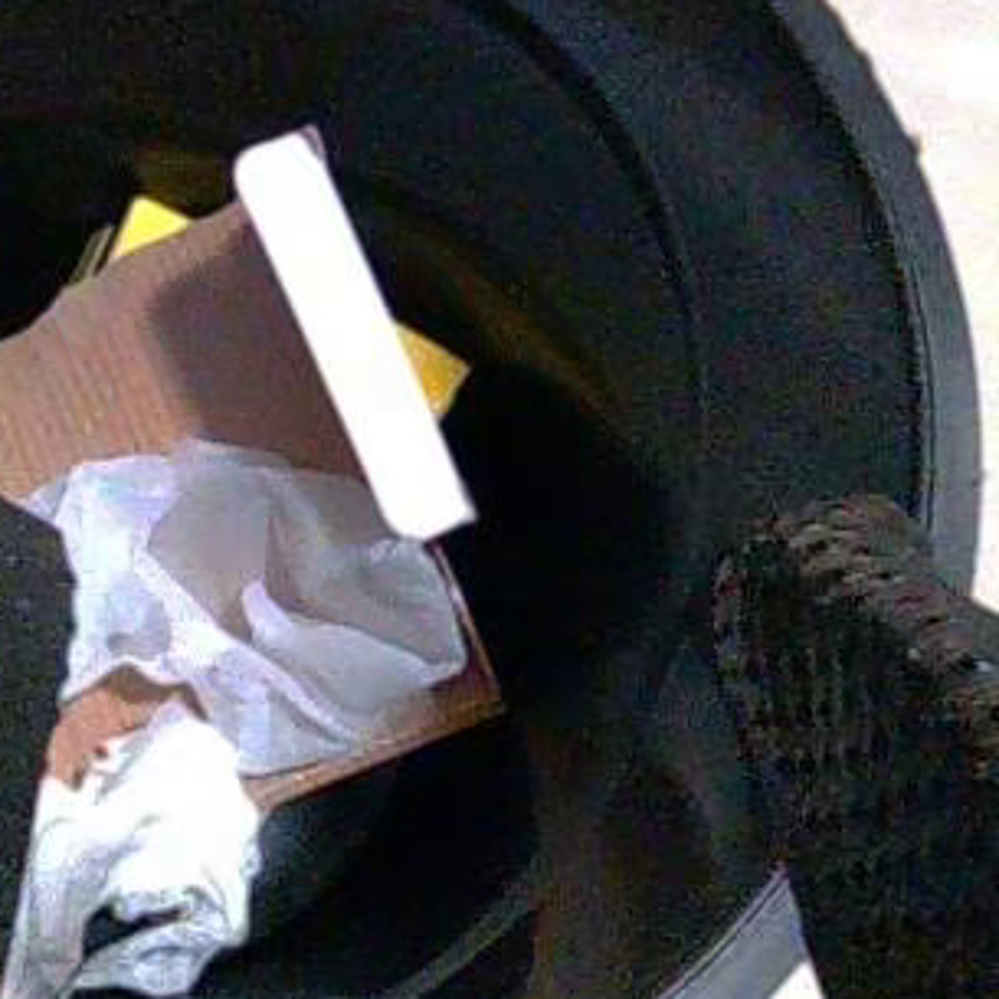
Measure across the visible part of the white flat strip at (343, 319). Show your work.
Physical size: about 8.9 cm
Edge pixels: (267, 143), (436, 534)
Apparent size = sqrt((436 - 267)^2 + (534 - 143)^2) = 426 px
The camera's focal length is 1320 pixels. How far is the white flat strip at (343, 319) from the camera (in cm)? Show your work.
Depth = focal length * physical size / apparent size = 1320 * 8.9 / 426 = 27.6 cm
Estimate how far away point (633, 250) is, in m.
0.238
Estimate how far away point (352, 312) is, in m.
0.277
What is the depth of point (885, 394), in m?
0.178
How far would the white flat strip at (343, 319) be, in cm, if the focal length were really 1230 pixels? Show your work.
Depth = focal length * physical size / apparent size = 1230 * 8.9 / 426 = 25.7 cm
